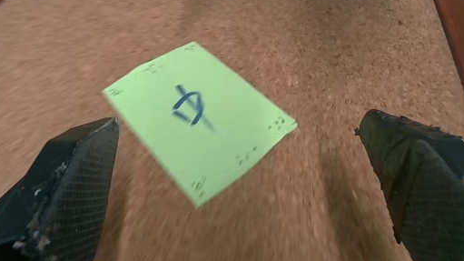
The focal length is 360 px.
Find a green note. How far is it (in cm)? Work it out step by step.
Location: (204, 122)
Opposite edges: (151, 150), (240, 76)
Apparent size = √((240 - 151)² + (150 - 76)²) = 116 px
Actual size ≈ 5.2 cm
Distance = focal length · actual size / apparent size = 360 · 5.2 / 116 = 16.1 cm
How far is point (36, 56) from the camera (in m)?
0.192
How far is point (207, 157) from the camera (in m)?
0.140
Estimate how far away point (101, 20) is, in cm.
20.7
